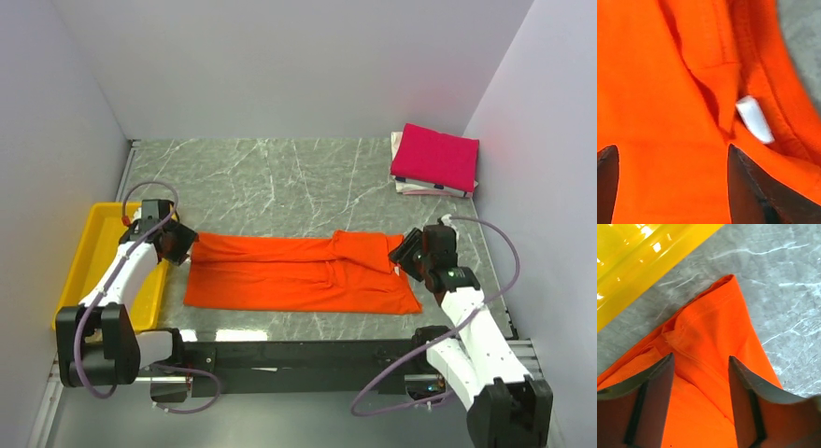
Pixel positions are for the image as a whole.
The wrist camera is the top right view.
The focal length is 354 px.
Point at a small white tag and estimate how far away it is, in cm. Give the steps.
Location: (755, 119)
Opposite edges: (744, 98), (765, 143)
Span in the image = √((765 − 744)² + (143 − 98)²) = 50 px
Real span ≈ 2.8 cm
Distance = focal length × real span ÷ span in the image = 354 × 2.8 ÷ 50 = 19.8 cm
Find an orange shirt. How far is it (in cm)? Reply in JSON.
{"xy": [614, 104], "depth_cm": 23.0}
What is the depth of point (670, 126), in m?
0.22
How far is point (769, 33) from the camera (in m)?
0.20
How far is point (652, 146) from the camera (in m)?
0.24
